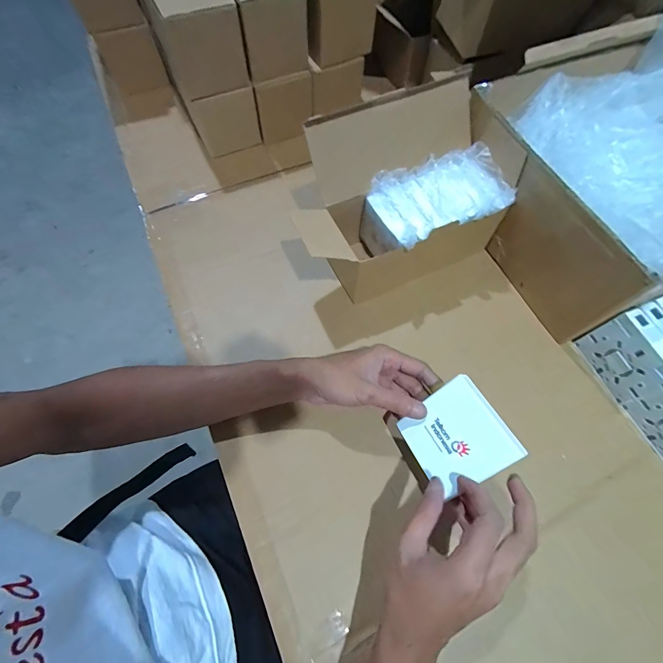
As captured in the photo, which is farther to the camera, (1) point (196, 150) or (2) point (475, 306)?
(1) point (196, 150)

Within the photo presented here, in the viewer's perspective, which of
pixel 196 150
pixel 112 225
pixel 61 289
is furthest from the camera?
pixel 112 225

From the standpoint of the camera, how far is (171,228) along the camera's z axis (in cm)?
53.3

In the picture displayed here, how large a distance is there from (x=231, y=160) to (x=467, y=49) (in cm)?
41.0

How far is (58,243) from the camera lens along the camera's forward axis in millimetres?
1483

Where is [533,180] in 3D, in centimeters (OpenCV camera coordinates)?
(22.8, -17.0, 39.3)

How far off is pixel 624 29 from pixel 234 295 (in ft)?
1.95

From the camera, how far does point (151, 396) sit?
0.34m

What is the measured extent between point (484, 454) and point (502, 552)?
73 millimetres

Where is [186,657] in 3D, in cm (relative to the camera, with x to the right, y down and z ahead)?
(-14.1, 31.8, 33.9)

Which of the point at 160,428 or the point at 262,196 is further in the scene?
the point at 262,196

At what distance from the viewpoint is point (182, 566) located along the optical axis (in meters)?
0.39

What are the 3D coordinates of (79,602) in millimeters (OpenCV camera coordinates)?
(-197, 212, 272)

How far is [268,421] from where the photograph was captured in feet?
1.32

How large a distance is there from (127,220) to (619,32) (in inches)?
67.89

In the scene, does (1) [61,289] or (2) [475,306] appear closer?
(2) [475,306]

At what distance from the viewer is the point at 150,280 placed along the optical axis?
146.6cm

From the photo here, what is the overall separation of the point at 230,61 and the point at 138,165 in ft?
1.19

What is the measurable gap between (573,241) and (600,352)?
142 millimetres

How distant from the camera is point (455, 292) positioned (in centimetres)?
48.0

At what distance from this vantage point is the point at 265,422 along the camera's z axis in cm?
40.1

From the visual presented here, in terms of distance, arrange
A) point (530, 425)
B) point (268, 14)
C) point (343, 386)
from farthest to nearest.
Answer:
point (268, 14)
point (530, 425)
point (343, 386)

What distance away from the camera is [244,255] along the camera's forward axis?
1.682 feet
